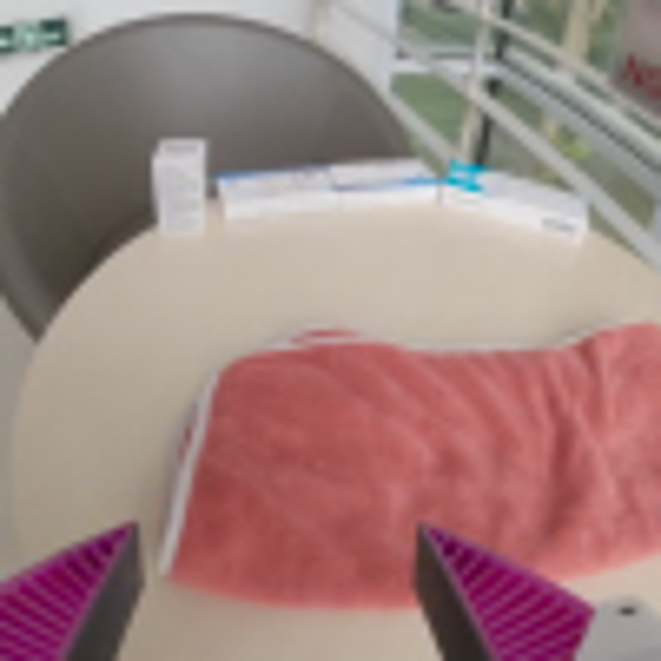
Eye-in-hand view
Would the spot at (340,340) be more than 10 inches from the camera in this shot?
Yes.
Give the depth of the spot at (254,565) relative to the camera.
10.2 inches.
How far is the spot at (16,23) from the spot at (578,353)?
91.2 inches.
Report the depth value at the spot at (16,23).
70.2 inches.
From where this photo was taken, how far away is the spot at (69,29)?
74.0 inches.
In three-dimensional space, how far apart are the spot at (340,340) and the spot at (89,340)?
7.2 inches.
From where this photo was taken, how far away is the spot at (89,340)?
15.6 inches.
